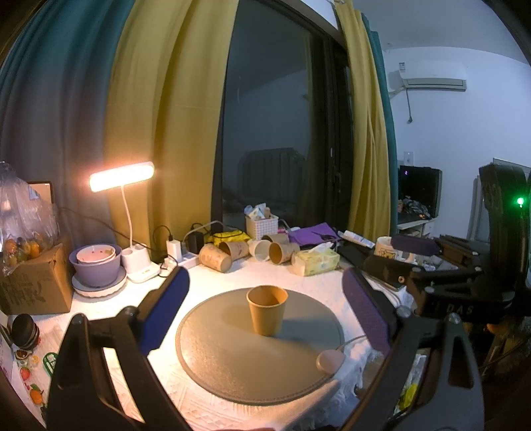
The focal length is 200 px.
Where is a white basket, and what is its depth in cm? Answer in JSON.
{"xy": [268, 226], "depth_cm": 73.1}
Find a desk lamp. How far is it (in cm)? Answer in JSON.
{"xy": [137, 262], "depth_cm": 48.7}
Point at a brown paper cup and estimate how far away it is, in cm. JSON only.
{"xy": [212, 258], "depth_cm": 56.1}
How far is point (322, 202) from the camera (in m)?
1.325
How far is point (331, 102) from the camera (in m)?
1.139
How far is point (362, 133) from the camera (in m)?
1.078
